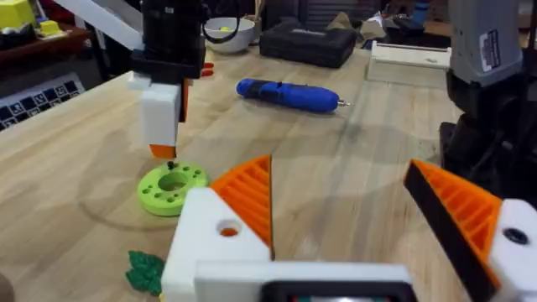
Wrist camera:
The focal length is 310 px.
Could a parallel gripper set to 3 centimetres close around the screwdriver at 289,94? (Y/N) N.
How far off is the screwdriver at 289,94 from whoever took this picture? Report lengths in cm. Roughly 58.4 centimetres.
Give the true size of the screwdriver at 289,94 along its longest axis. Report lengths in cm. I'd say 22.9 centimetres.
